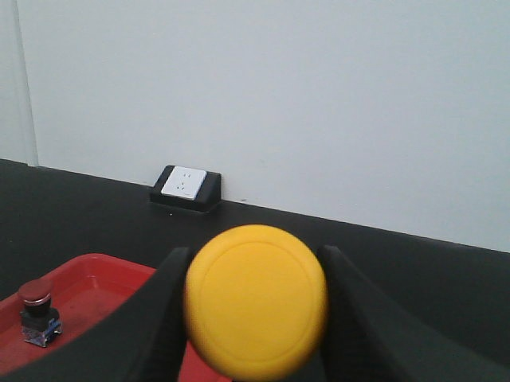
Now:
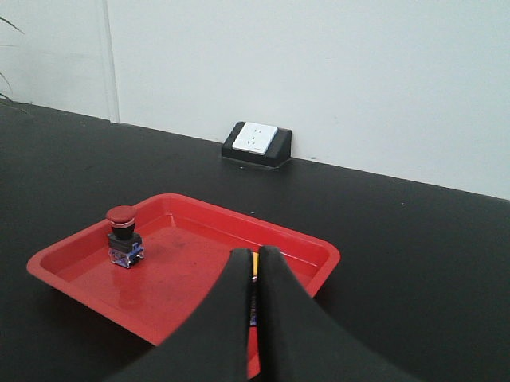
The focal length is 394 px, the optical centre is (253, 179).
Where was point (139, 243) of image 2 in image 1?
[56, 319]
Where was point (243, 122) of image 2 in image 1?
[172, 166]
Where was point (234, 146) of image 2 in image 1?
[163, 191]
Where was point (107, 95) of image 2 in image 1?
[23, 138]
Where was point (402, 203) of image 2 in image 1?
[326, 245]
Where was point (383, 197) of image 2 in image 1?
[309, 240]
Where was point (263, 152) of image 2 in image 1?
[193, 197]
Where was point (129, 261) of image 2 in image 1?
[45, 339]
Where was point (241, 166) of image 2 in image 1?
[171, 213]
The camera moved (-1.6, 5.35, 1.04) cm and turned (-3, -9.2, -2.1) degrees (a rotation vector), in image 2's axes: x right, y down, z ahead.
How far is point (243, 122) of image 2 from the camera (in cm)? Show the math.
In image 1: (172, 166)
Lens distortion: small
Corrected for the turn = (172, 166) rotated by (3, 9.2, 2.1) degrees = (237, 144)
Parallax in y = 144 - 122 = 22 px
Pixels from centre = 144 - 179 = -35 px
Depth = (focal length · move down - pixels from centre · move ahead) / parallax = (394 · 5.35 - (-35) · 1.04) / 22 = (2107.9 - (-36.4)) / 22 = 2144.3 / 22 = 97.5 cm
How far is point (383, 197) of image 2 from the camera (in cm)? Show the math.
In image 1: (309, 240)
Lens distortion: small
Corrected for the turn = (309, 240) rotated by (3, 9.2, 2.1) degrees = (373, 224)
Parallax in y = 224 - 197 = 27 px
Pixels from centre = 224 - 179 = 45 px
Depth = (focal length · move down - pixels from centre · move ahead) / parallax = (394 · 5.35 - 45 · 1.04) / 27 = (2107.9 - 46.8) / 27 = 2061.1 / 27 = 76.3 cm
